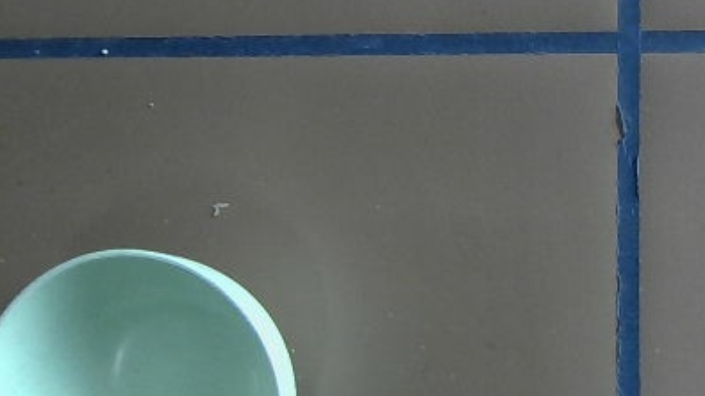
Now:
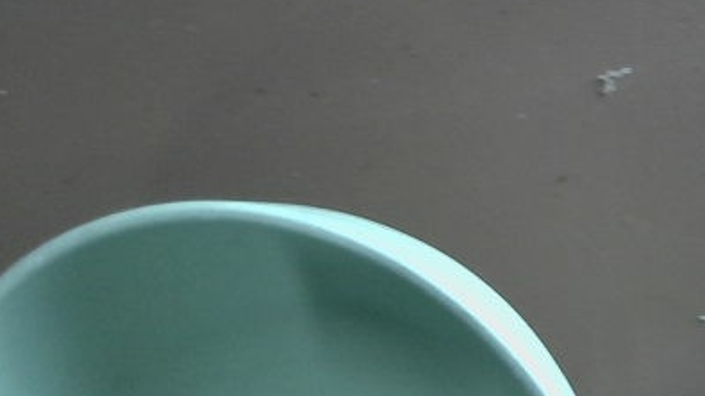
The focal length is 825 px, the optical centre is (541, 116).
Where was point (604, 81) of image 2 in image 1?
[215, 208]
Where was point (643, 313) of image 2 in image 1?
[217, 343]
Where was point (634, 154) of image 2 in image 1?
[226, 253]
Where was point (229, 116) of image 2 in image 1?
[1, 196]
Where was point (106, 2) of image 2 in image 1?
out of view
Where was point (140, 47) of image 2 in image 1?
out of view
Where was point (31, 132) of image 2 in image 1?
out of view
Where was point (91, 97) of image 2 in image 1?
out of view
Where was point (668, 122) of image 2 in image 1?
[247, 238]
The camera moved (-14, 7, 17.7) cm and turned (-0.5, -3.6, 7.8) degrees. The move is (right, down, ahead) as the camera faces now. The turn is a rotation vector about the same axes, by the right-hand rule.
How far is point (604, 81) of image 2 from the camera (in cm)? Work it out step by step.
Same point in image 1: (215, 208)
Lens distortion: small
With the camera's turn undone = (215, 208) rotated by (0.5, 3.6, -7.8) degrees = (288, 238)
Parallax in x = 288 - 604 = -316 px
Pixels from centre = 288 - 541 = -253 px
Depth = (focal length * move right - pixels from centre * move ahead) / parallax = (825 * (-14) - (-253) * 17.7) / (-316) = (-11550 - (-4478.1)) / (-316) = -7071.9 / (-316) = 22.4 cm
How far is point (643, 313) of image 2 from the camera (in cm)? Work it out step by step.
Same point in image 1: (217, 343)
Lens distortion: small
With the camera's turn undone = (217, 343) rotated by (0.5, 3.6, -7.8) degrees = (308, 368)
Parallax in x = 308 - 643 = -335 px
Pixels from centre = 308 - 541 = -233 px
Depth = (focal length * move right - pixels from centre * move ahead) / parallax = (825 * (-14) - (-233) * 17.7) / (-335) = (-11550 - (-4124.1)) / (-335) = -7425.9 / (-335) = 22.2 cm
